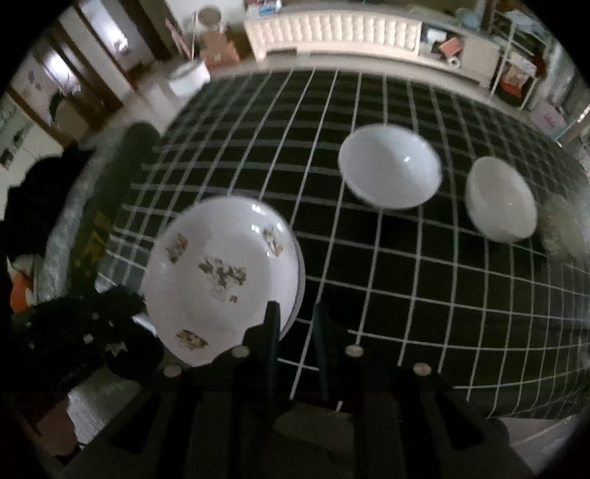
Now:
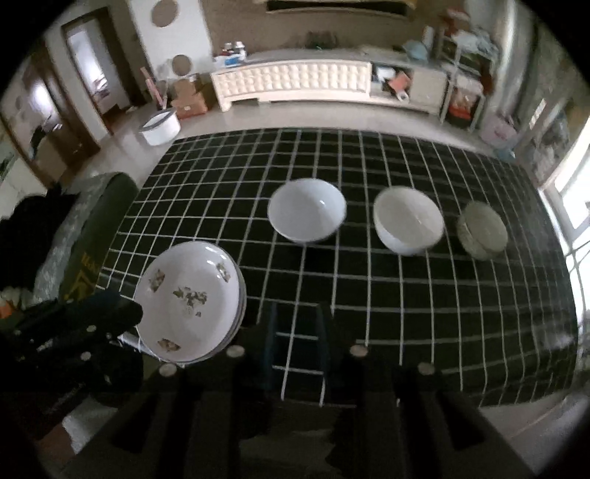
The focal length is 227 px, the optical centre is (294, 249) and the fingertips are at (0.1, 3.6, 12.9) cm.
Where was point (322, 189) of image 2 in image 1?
[407, 143]
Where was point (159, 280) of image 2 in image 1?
[179, 249]
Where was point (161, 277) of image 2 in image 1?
[182, 244]
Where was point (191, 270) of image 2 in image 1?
[225, 235]
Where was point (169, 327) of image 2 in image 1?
[191, 314]
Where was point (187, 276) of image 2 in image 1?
[219, 244]
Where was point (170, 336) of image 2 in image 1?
[193, 328]
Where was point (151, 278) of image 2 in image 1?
[168, 245]
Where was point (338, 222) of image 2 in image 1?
[430, 188]
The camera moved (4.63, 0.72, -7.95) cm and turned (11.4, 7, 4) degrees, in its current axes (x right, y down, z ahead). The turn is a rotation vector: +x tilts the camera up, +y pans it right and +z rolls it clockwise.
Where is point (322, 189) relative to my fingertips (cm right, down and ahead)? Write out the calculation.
In image 1: (407, 143)
Lens distortion: too large to triangulate
Estimated depth: about 33.7 cm
Right of the camera: about 4.2 cm
Down from the camera: about -9.2 cm
From the fingertips = (right, down, depth) - fingertips = (4.2, -9.2, 33.7) - (0.1, 3.6, 12.9) = (4.1, -12.8, 20.8) cm
Between the fingers? no
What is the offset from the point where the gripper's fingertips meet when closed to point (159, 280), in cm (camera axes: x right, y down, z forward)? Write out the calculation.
In image 1: (179, 249)
Lens distortion: too large to triangulate
Estimated depth: about 28.5 cm
Right of the camera: about -19.8 cm
Down from the camera: about 4.6 cm
From the fingertips = (right, down, depth) - fingertips = (-19.8, 4.6, 28.5) - (0.1, 3.6, 12.9) = (-19.9, 1.0, 15.6) cm
Between the fingers? no
